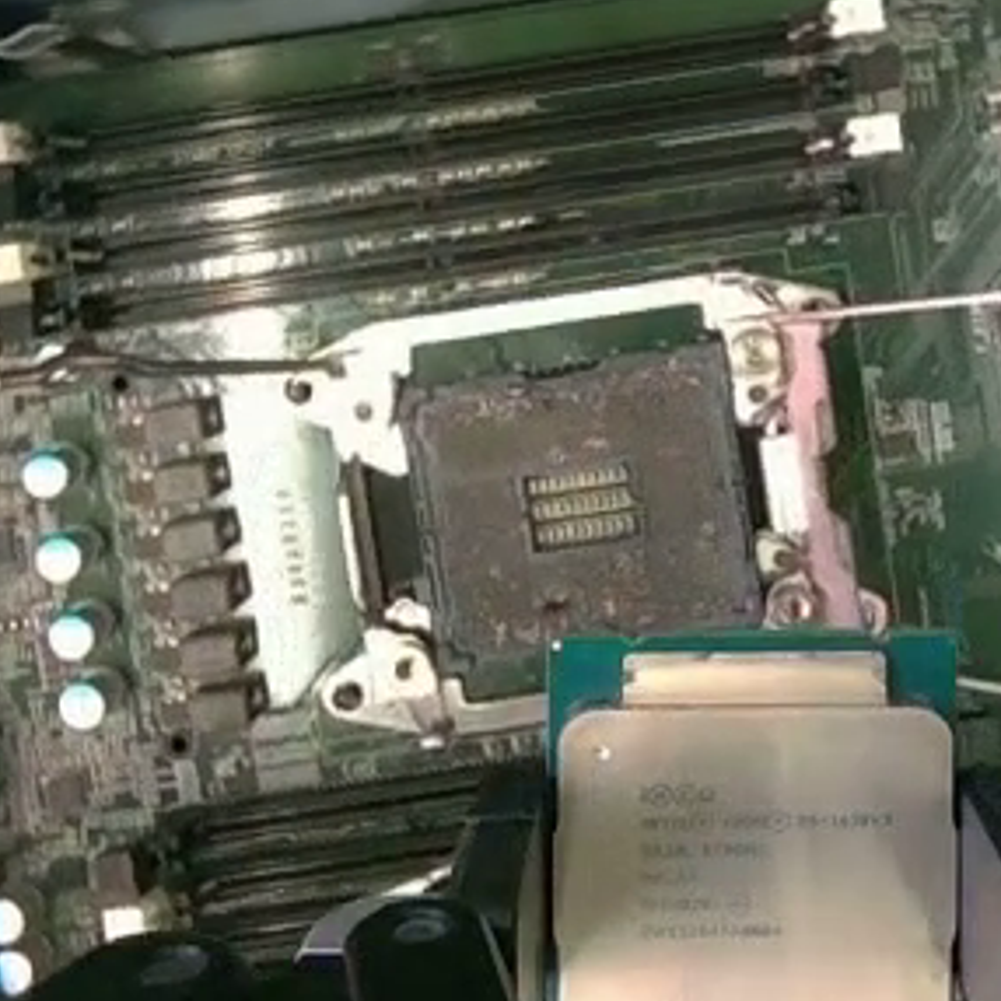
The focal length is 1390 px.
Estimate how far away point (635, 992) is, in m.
0.15
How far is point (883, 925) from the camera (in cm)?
14.8
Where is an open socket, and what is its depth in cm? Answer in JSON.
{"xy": [582, 512], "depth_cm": 25.0}
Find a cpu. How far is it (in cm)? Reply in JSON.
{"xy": [754, 883], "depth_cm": 14.8}
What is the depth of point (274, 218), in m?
0.25
